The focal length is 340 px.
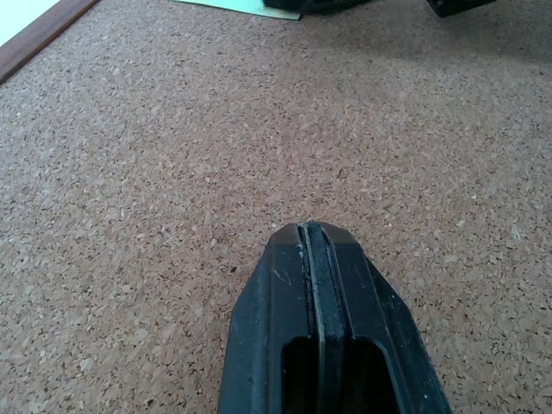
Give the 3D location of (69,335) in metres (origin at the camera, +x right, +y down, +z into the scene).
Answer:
(-0.058, 0.036, 0.094)

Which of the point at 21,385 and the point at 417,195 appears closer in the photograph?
the point at 21,385

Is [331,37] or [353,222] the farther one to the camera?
[331,37]

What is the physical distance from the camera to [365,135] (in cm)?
12.9

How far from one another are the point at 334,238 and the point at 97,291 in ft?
0.23

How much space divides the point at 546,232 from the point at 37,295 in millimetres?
158

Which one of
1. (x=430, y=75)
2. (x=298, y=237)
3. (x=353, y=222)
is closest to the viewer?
(x=298, y=237)

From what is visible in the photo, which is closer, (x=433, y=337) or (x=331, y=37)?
(x=433, y=337)

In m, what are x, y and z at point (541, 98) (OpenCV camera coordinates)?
(0.109, -0.045, 0.137)

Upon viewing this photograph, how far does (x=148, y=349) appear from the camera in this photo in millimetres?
91

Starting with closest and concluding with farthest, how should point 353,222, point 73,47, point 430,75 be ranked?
point 353,222 → point 430,75 → point 73,47

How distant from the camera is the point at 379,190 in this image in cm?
11.6

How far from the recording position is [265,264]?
0.08 metres

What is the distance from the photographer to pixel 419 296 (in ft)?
0.32

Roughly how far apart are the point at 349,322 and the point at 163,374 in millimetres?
56

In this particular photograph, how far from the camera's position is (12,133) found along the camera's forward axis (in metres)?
0.14

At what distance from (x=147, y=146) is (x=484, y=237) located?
0.401 feet

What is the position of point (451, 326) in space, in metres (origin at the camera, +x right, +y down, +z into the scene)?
(0.048, 0.032, 0.093)

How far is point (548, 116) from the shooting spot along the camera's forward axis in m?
0.13

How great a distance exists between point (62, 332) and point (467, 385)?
11.0 cm

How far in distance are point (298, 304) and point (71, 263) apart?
8.0 centimetres

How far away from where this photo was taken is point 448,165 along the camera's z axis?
0.397 ft

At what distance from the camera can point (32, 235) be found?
0.11m
